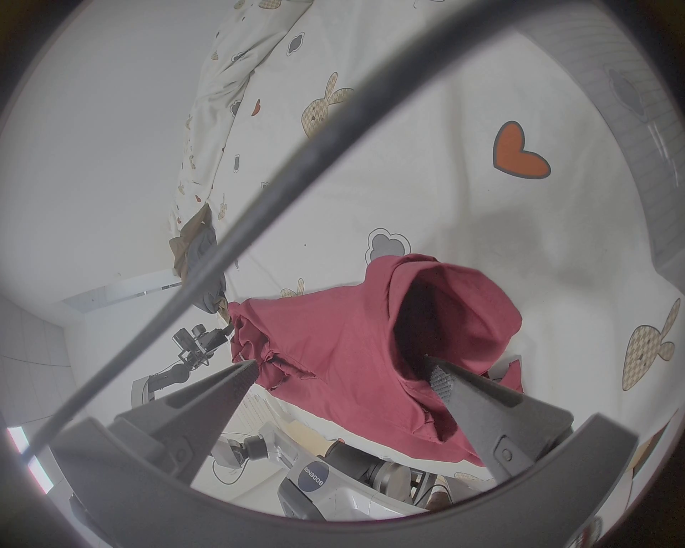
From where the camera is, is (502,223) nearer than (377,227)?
Yes

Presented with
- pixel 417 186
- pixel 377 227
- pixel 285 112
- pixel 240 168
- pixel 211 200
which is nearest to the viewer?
pixel 417 186

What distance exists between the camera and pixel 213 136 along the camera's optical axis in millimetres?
379

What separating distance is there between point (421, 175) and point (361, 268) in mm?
101

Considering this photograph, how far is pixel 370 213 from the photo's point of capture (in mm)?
164

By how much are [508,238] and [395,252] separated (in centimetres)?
8.9

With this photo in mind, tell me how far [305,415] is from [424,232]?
0.54 metres

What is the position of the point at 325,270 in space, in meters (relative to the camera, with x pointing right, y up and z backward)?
(-0.021, 0.004, -0.226)

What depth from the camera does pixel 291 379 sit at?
1.213ft

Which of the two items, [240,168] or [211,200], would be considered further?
[211,200]

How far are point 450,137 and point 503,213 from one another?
0.213ft

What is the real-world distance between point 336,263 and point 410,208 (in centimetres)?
10.2

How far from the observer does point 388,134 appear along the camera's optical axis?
5.16 inches

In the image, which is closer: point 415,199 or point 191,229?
point 415,199

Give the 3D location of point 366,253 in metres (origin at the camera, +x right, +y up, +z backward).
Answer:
(0.023, 0.021, -0.179)

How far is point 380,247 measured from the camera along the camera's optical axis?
0.17 m

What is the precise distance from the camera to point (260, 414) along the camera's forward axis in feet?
7.12

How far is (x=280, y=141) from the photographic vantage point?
0.23 m

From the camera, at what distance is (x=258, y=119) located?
0.26m

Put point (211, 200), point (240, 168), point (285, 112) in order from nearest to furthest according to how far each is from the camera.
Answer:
point (285, 112), point (240, 168), point (211, 200)

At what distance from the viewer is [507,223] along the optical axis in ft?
0.31

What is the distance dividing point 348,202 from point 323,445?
662 mm

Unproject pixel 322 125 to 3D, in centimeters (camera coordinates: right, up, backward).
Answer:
(-2.2, 16.6, -17.2)
